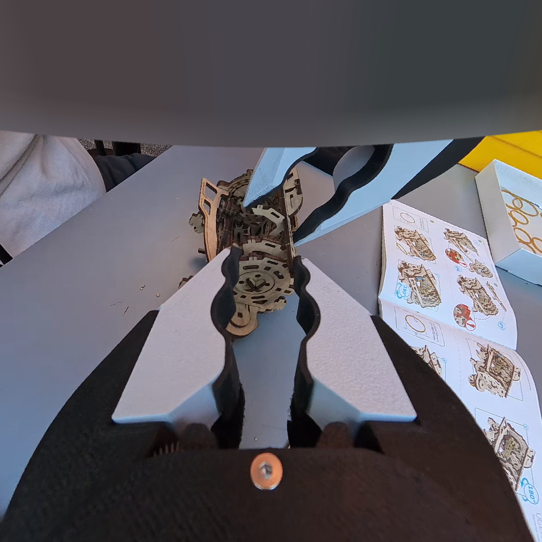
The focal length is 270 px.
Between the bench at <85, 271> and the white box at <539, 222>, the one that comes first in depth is the bench.
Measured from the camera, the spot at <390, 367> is 7.3 cm away.
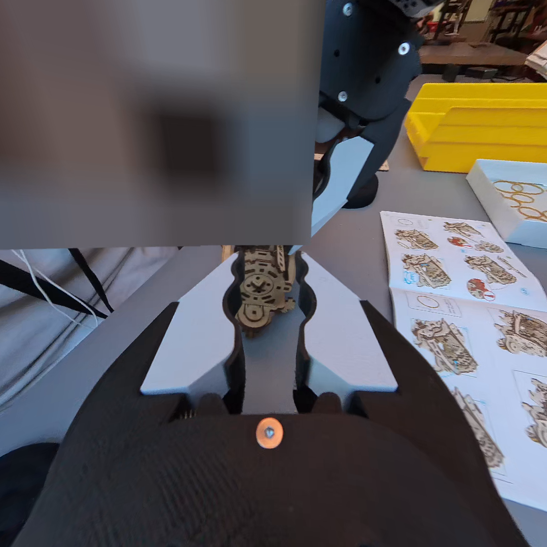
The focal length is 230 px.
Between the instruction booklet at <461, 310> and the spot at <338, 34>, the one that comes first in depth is the spot at <338, 34>.
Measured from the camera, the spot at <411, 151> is 49.8 cm away.
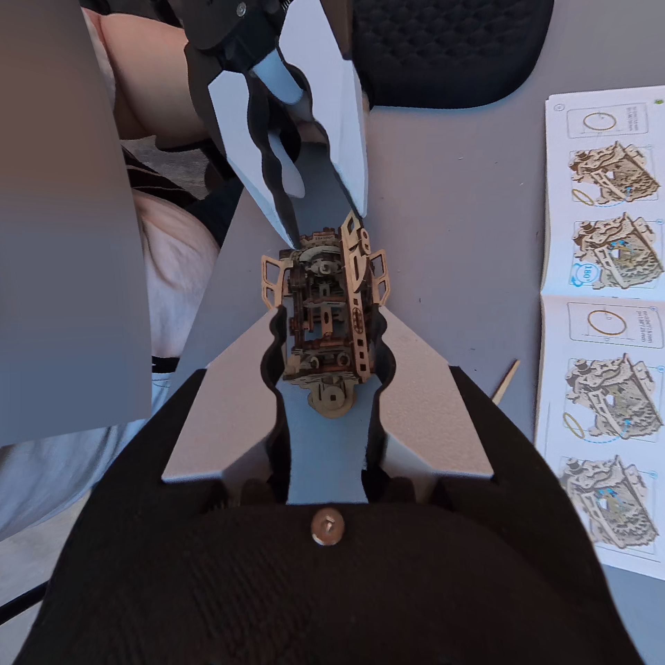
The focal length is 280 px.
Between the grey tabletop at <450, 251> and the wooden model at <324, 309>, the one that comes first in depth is the wooden model.
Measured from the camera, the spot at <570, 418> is 16.6 cm away.
